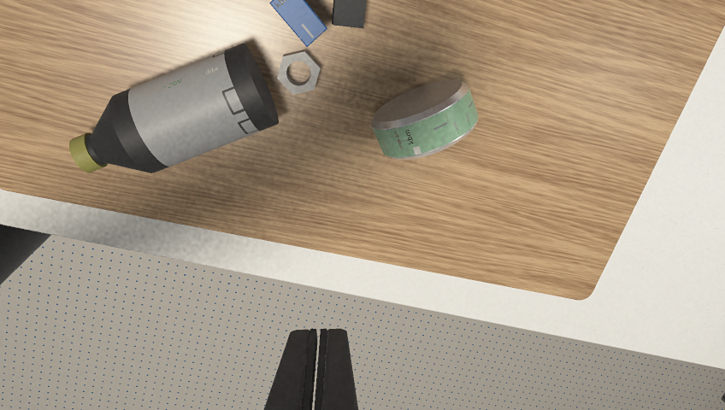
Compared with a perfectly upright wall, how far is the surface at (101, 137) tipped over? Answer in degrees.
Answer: 47
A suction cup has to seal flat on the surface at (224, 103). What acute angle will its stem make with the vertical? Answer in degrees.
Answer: 2
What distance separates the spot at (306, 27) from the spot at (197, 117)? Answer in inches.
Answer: 4.1
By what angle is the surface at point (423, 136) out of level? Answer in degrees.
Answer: 14
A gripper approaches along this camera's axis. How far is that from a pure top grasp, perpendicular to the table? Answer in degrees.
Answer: 23
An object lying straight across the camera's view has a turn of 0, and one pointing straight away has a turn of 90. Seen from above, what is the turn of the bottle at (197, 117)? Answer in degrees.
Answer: 20
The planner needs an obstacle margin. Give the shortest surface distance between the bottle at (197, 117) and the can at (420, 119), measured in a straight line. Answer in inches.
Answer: 3.0
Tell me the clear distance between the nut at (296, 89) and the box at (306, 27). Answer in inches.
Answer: 0.3
